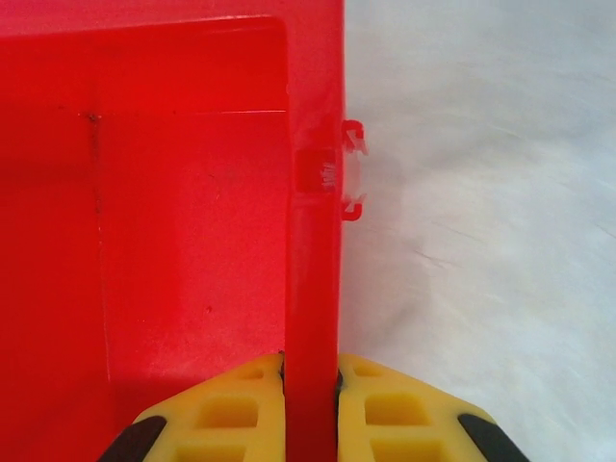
<question>From this vantage point, how far off is the spot at pixel <188, 238>? No need to be exact.</question>
<answer>6 inches</answer>
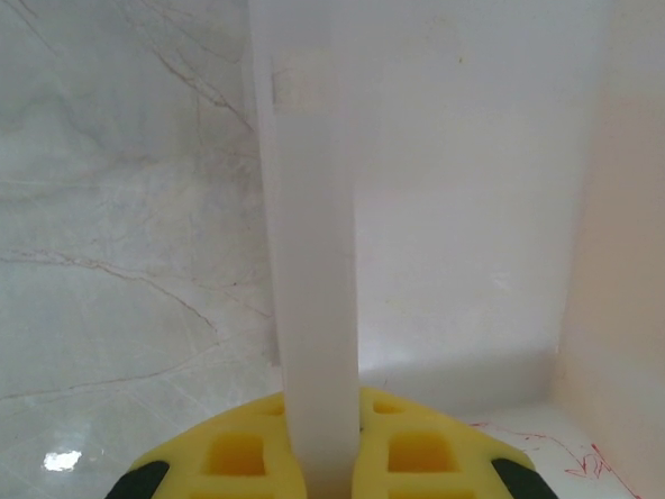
<question>From this vantage point, how far off is the spot at pixel <202, 55>? No need to be exact.</question>
<answer>5 inches</answer>
